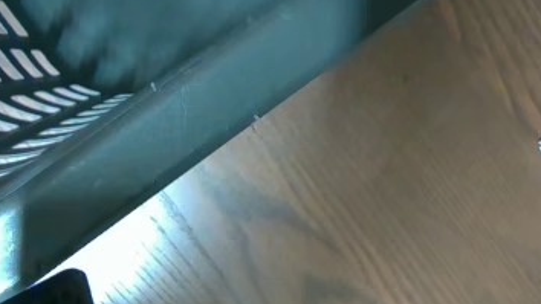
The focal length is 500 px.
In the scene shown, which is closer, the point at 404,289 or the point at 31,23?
the point at 31,23

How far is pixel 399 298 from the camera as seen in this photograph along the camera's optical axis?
398 mm

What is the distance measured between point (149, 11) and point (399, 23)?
185 millimetres

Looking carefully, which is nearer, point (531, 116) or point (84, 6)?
point (84, 6)

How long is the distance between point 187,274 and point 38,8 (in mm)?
212

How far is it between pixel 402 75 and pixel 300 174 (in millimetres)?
111

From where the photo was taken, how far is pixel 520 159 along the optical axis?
0.393m

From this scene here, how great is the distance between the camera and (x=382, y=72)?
0.377m

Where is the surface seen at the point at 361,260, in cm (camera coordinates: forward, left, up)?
(39.2, -7.3, -8.6)

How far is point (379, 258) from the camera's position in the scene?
15.48 inches

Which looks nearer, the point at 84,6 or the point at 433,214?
the point at 84,6

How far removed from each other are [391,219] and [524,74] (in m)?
0.163

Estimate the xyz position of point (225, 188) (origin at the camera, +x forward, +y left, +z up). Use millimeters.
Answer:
(379, 32, -27)

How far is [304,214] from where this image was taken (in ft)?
1.263

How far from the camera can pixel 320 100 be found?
0.376 m

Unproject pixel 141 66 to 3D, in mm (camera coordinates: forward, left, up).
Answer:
(354, 88, 60)

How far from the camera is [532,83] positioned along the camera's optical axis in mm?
386

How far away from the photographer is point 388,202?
389mm

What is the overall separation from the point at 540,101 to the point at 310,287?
0.242m

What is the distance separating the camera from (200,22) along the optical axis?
352 mm

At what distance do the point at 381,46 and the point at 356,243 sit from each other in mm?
156
